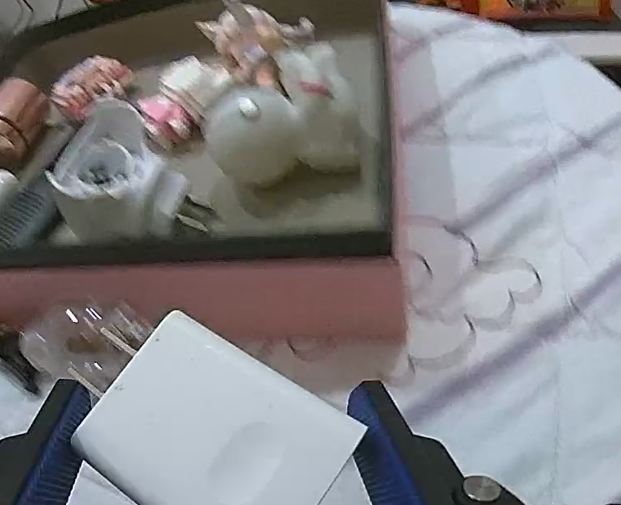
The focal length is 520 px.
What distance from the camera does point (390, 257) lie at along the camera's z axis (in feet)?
0.487

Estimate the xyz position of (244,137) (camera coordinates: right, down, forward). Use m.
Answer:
(-0.027, -0.048, 0.211)

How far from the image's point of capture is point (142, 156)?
21.7 centimetres

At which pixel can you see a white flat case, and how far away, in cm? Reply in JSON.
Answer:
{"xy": [227, 442], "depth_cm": 9.4}

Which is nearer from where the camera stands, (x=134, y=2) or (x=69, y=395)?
(x=69, y=395)

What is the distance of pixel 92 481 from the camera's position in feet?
0.550

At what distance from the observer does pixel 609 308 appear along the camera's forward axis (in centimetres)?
17.1

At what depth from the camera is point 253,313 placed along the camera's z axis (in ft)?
0.586

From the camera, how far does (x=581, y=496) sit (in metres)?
0.134

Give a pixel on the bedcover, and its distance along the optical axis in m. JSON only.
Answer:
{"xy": [562, 275], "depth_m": 0.184}

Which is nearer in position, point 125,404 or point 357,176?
point 125,404

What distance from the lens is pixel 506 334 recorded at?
175 millimetres

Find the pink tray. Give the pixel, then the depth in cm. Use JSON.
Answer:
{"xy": [160, 293], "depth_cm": 17.6}

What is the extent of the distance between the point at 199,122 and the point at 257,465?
0.716ft

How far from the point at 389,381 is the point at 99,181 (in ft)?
0.489

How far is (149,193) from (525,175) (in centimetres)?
16.5

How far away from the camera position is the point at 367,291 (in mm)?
162

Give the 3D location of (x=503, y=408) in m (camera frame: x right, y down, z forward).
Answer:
(0.066, 0.051, 0.159)

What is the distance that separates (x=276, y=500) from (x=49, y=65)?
1.268ft

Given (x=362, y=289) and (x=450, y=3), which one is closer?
(x=362, y=289)
